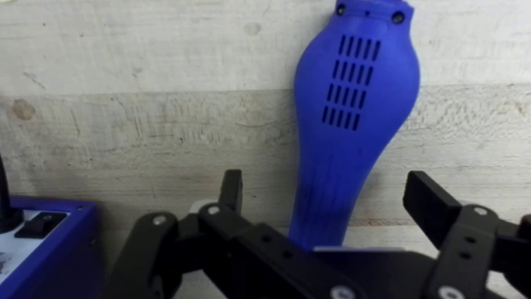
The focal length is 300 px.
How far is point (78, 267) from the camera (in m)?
0.179
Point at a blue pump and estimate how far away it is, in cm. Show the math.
Position in the image: (358, 73)
Edges: (297, 122), (399, 126)
Size in the image = √((399 − 297)² + (126 − 122)²) = 102 px
Actual size ≈ 4.6 cm
Distance = focal length × actual size ÷ size in the image = 300 × 4.6 ÷ 102 = 13.5 cm
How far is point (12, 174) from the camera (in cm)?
19.0
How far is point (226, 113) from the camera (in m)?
0.173
